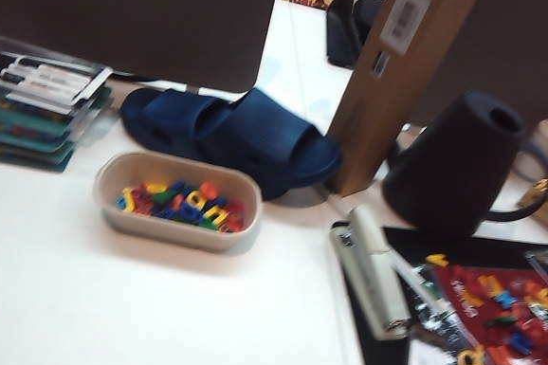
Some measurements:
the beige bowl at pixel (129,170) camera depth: 21.2 inches.
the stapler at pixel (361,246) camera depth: 20.2 inches.
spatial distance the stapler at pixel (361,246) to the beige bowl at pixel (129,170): 11.8 inches.
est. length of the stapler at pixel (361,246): 6.0 inches.
